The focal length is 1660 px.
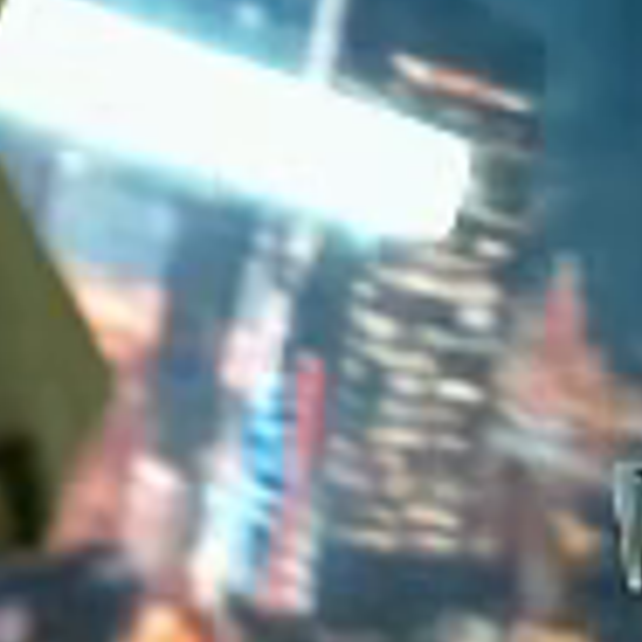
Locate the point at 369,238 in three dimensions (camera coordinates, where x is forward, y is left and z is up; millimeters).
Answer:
(415, -12, 21)

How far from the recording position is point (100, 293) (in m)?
0.38

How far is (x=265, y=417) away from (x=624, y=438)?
0.373ft

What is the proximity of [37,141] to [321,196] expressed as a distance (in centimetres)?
7.4

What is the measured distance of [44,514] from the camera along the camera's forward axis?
0.37 meters

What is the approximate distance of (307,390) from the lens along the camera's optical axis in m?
0.41

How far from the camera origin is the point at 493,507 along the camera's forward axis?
43.9 cm

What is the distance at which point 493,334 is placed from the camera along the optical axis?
43.6 centimetres

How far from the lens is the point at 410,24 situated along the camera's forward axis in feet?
1.37

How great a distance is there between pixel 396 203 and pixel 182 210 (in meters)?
0.06

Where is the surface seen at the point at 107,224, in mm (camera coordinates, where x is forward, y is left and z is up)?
(379, 49, 22)

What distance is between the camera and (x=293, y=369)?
40.6 centimetres

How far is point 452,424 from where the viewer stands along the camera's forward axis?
1.413 feet

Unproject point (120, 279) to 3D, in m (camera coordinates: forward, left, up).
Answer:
(0.382, 0.046, 0.010)

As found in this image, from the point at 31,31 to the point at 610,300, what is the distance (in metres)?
0.18

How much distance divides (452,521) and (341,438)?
1.62 inches

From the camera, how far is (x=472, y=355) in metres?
0.43

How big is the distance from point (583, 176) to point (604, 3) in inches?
1.87
